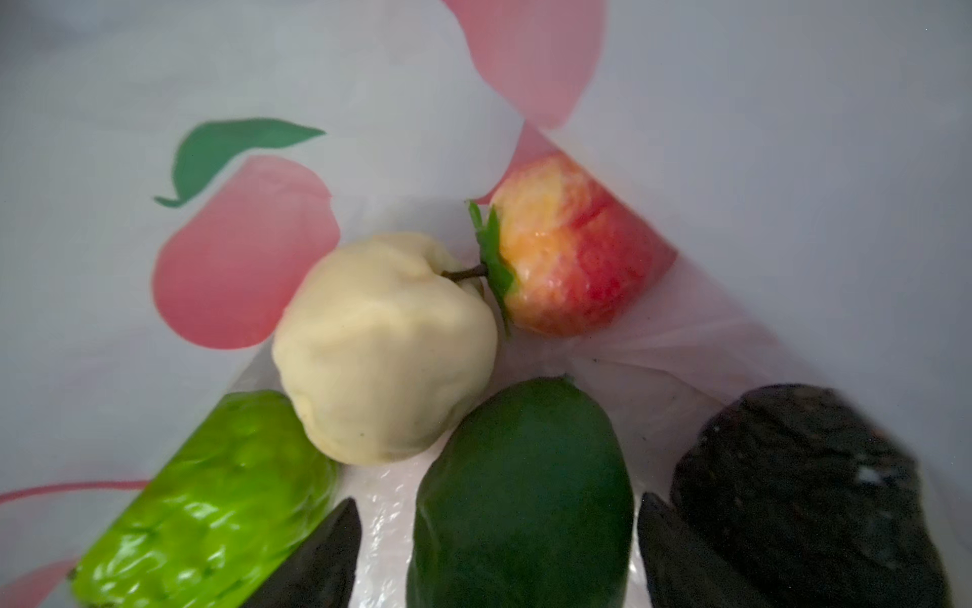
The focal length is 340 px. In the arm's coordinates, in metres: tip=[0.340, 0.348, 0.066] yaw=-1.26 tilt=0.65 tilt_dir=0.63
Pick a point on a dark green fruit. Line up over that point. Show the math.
Dark green fruit: pixel (524, 505)
Going straight down, the gripper lands at: (490, 512)
Error right in the image ≈ 0.012 m
Error up in the image ≈ 0.008 m
Image right, in the arm's axes = (cos(yaw), sin(yaw)) = (cos(-1.26), sin(-1.26)) = (0.306, -0.952)
Image up, in the arm's axes = (-sin(yaw), cos(yaw)) = (0.952, 0.306)
Move = error right × image right + error up × image up = 0.012 × (0.306, -0.952) + 0.008 × (0.952, 0.306) = (0.011, -0.009) m
New position = tip + move = (0.340, 0.348) + (0.011, -0.009) = (0.351, 0.339) m
Length of the move = √(0.011² + (-0.009)²) = 0.014 m
Lined up before moving (within 0.02 m)? 0.014 < 0.02, so yes
